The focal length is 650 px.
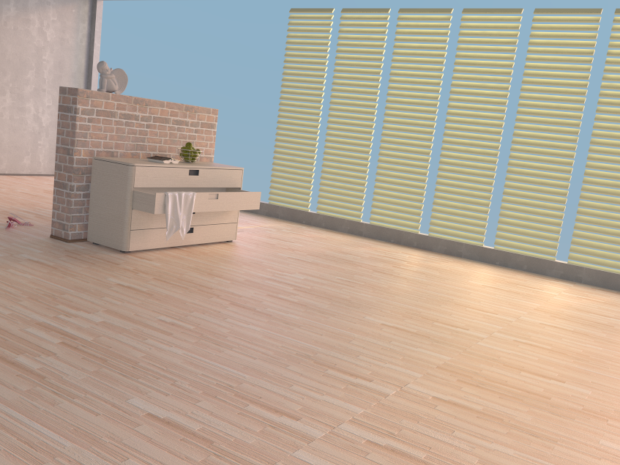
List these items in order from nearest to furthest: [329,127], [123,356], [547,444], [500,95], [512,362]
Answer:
[547,444] < [123,356] < [512,362] < [500,95] < [329,127]

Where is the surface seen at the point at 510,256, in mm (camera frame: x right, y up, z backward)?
(1770, -213, -5721)

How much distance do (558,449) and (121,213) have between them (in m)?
3.14

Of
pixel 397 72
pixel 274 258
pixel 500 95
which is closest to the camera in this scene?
pixel 274 258

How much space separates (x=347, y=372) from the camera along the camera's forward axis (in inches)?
105

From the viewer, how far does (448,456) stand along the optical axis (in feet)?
6.69

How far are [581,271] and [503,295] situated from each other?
4.09 feet

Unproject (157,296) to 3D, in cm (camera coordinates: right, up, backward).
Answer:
(-81, -34, -344)

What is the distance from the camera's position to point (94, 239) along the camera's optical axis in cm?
453

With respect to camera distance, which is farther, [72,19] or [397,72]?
[72,19]

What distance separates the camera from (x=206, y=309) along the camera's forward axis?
332 cm

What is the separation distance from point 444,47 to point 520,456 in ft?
15.1

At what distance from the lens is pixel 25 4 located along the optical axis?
7.78 metres

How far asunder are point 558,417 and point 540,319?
159 cm

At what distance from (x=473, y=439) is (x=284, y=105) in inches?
208

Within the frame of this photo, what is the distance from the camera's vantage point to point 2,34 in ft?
25.0

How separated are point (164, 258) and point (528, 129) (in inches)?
130

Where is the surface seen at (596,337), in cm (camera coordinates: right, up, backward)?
(165, -60, -371)

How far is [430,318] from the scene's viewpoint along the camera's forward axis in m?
3.68

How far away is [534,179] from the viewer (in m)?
5.61

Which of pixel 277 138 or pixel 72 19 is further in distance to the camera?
pixel 72 19

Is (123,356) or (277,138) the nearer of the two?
(123,356)

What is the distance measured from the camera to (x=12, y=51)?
7746 mm
